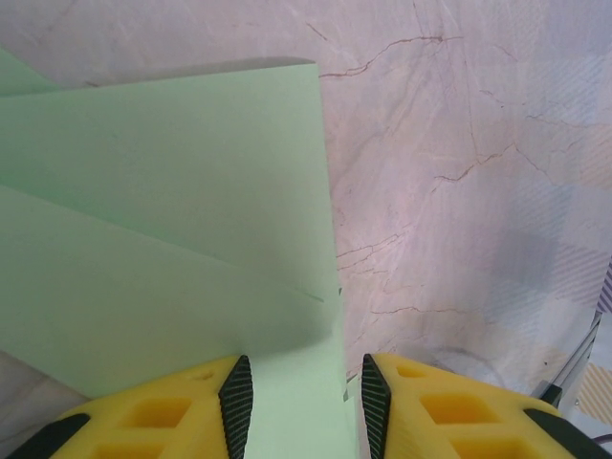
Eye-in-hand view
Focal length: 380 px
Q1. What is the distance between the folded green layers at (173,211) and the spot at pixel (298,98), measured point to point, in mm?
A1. 38 millimeters

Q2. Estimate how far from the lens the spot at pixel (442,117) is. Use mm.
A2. 127 millimeters

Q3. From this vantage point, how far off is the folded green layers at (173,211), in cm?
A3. 7.1 centimeters

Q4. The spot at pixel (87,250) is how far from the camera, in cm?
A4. 6.3 centimeters

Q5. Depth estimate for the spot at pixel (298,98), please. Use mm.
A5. 84 millimeters

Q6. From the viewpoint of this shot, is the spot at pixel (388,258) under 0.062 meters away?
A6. no

